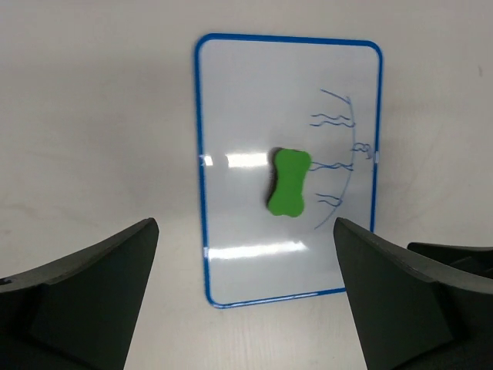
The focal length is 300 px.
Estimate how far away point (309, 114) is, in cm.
33.6
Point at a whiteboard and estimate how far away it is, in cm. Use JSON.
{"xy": [239, 101], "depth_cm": 32.0}
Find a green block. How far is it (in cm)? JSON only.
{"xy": [289, 183], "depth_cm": 33.0}
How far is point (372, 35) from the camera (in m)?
0.340
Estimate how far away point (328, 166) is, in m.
0.350
